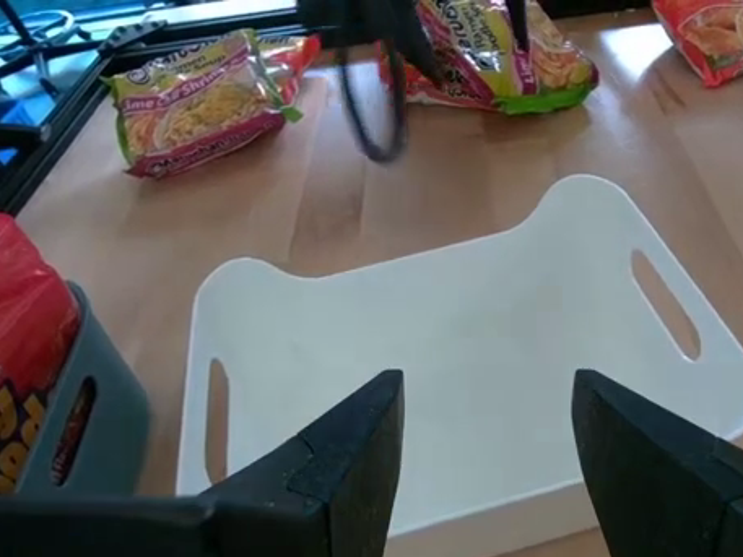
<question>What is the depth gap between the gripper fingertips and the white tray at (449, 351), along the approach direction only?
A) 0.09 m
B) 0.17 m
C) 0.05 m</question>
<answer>B)</answer>
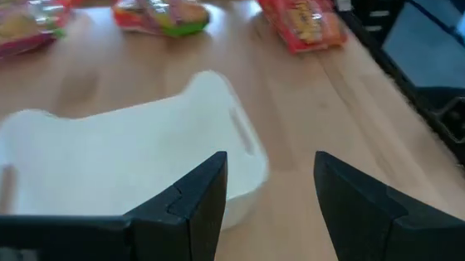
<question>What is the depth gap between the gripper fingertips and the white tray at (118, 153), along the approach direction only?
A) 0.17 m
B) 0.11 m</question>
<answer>A)</answer>
